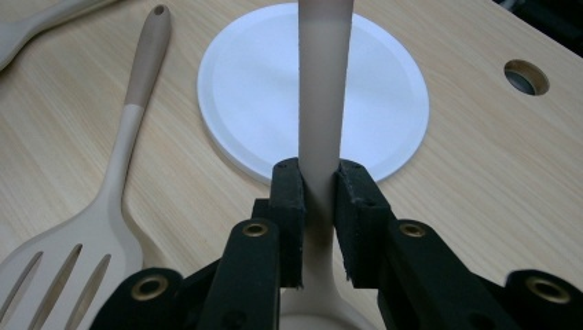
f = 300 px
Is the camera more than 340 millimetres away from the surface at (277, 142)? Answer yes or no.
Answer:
no
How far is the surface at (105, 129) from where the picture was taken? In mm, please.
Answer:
236 millimetres
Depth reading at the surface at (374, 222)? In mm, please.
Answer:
73 millimetres
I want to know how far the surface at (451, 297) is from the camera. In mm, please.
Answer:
52 millimetres
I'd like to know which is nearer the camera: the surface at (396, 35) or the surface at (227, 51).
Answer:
the surface at (227, 51)
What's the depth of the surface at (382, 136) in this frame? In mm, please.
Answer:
247 millimetres
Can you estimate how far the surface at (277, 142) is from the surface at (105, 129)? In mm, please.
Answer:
137 millimetres
